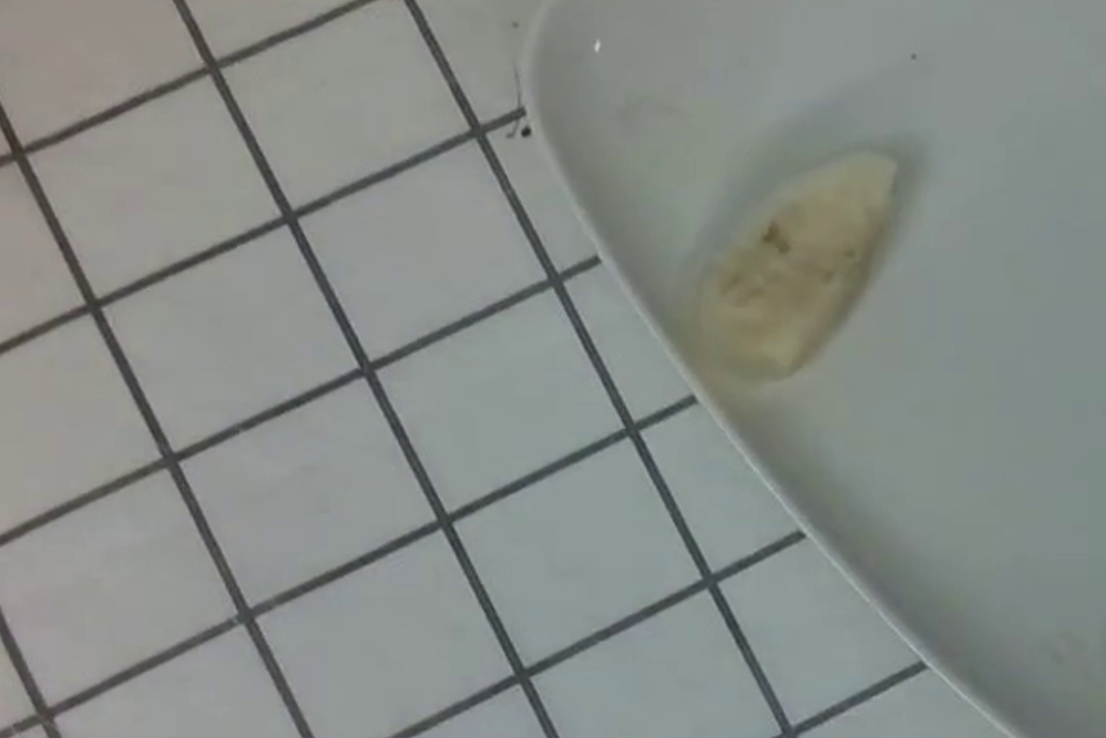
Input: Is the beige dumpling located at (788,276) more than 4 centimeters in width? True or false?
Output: False.
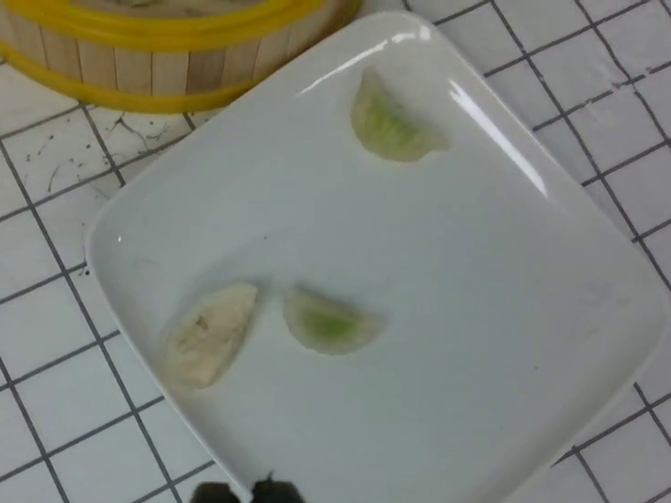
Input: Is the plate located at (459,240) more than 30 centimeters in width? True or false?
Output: False.
